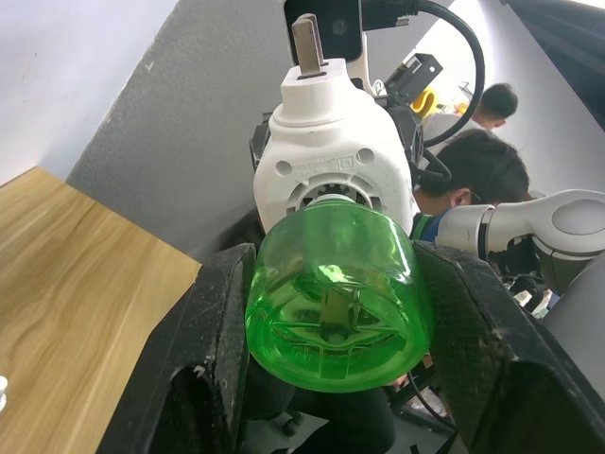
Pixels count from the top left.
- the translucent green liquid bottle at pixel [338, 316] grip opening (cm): 4.1
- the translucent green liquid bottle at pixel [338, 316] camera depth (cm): 8.5
